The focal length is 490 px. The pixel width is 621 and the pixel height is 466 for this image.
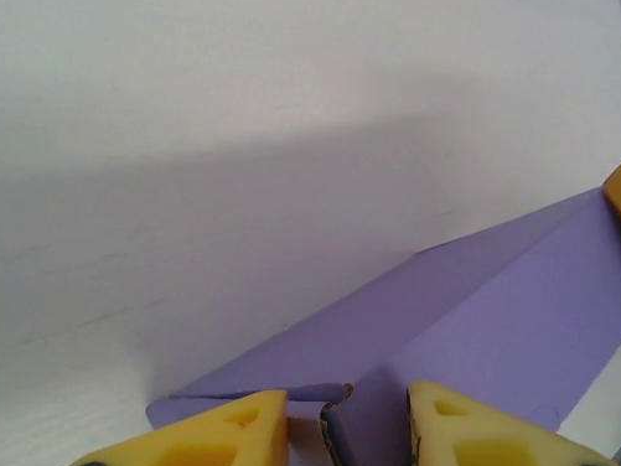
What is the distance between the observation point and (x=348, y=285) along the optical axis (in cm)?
21.7

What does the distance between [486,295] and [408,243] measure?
13.2 centimetres

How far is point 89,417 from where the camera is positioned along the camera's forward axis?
0.150 metres

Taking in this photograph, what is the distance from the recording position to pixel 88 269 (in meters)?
0.156

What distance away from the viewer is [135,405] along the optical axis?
0.519 feet

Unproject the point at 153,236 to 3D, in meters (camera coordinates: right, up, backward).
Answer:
(-0.054, -0.001, -0.170)

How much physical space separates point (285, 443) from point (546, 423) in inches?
2.42

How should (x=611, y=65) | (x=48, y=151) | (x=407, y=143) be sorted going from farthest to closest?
(x=611, y=65), (x=407, y=143), (x=48, y=151)

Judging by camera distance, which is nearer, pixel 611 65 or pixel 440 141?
pixel 440 141

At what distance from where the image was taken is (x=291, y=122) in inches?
8.35

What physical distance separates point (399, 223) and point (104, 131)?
0.140 m

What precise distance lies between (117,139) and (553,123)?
1.047ft

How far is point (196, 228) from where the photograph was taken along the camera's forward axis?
17.9cm

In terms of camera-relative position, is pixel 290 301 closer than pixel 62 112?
No

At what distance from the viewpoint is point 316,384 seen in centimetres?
9.3

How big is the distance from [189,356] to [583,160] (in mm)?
350

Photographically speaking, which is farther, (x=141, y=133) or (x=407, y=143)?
(x=407, y=143)

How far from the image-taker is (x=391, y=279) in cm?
19.7

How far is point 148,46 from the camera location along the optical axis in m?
0.179

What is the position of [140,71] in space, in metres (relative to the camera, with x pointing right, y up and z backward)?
(-0.060, 0.057, -0.176)

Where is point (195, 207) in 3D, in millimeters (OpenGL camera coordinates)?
(-42, 9, -180)

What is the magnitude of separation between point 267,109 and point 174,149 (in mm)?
46

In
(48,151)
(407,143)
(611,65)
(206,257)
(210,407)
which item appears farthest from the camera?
(611,65)
